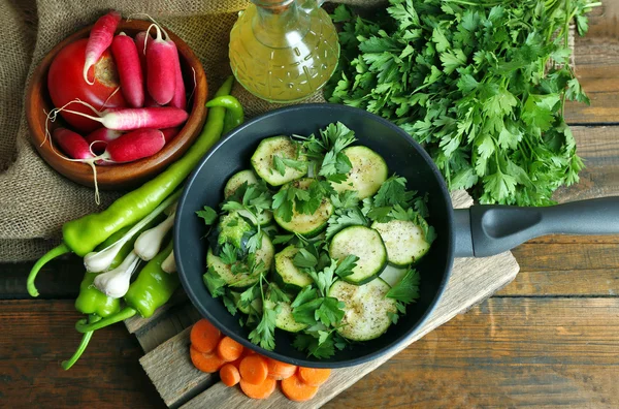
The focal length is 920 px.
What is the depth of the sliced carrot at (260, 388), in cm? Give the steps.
Opposite edges: (240, 388), (276, 384)
Actual size: about 3.2 cm
Size in the image = sqrt((276 - 240)^2 + (388 - 384)^2) = 36 px
Distance = focal length * actual size / size in the image = 920 * 3.2 / 36 = 81.8 cm
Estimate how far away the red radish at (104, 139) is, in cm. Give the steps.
Opposite edges: (95, 153), (119, 131)
Actual size: about 2.9 cm
Size in the image = sqrt((119 - 95)^2 + (153 - 131)^2) = 33 px
Distance = focal length * actual size / size in the image = 920 * 2.9 / 33 = 80.8 cm
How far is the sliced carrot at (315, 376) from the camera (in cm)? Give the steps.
Opposite edges: (296, 372), (330, 375)
Actual size: about 2.9 cm
Size in the image = sqrt((330 - 296)^2 + (375 - 372)^2) = 34 px
Distance = focal length * actual size / size in the image = 920 * 2.9 / 34 = 78.5 cm
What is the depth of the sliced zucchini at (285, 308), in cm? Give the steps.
Opposite edges: (268, 284), (298, 331)
Actual size: about 4.7 cm
Size in the image = sqrt((298 - 268)^2 + (331 - 284)^2) = 56 px
Distance = focal length * actual size / size in the image = 920 * 4.7 / 56 = 77.2 cm
